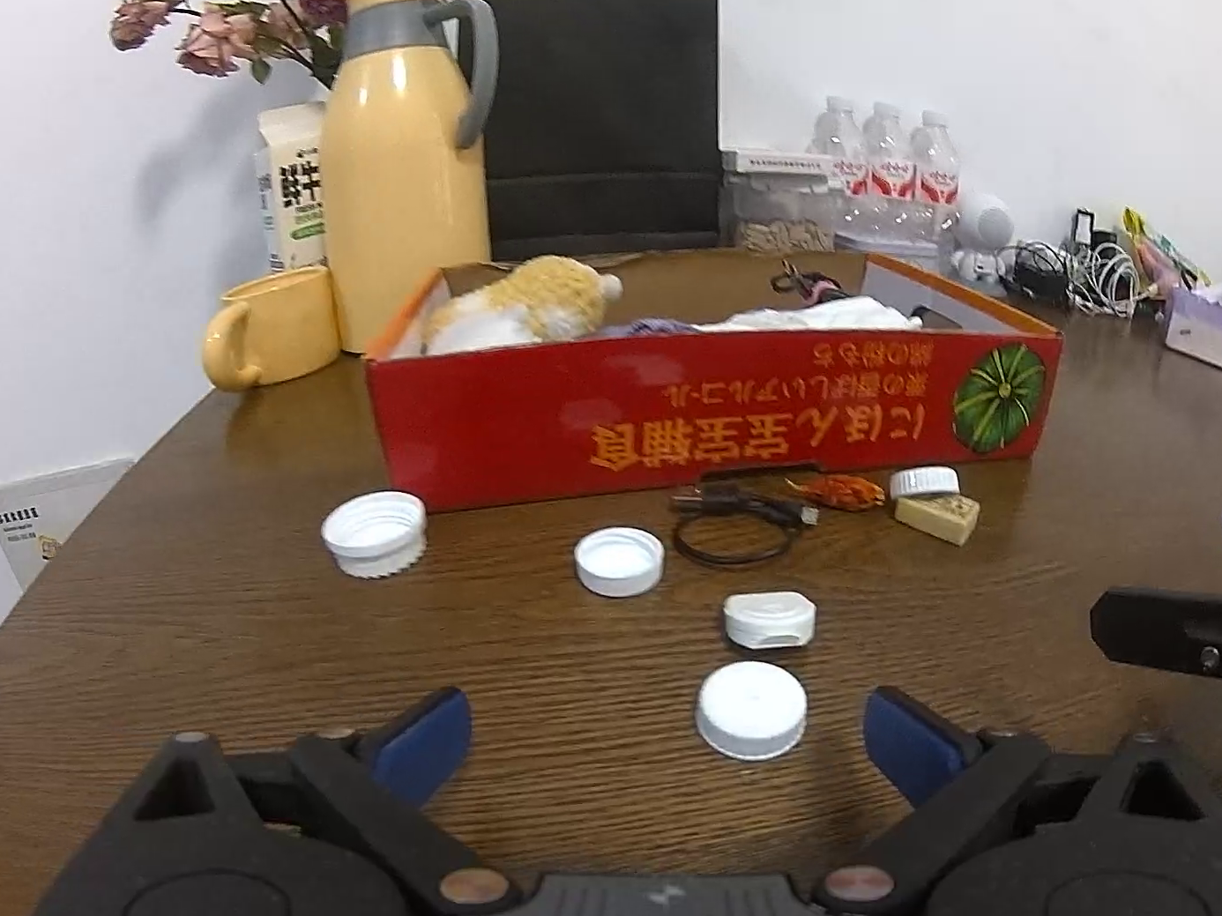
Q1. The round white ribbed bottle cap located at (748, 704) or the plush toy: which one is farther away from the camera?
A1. The plush toy

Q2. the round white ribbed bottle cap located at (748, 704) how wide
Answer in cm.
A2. Roughly 2.9cm

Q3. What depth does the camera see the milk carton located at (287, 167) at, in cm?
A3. Roughly 44.5cm

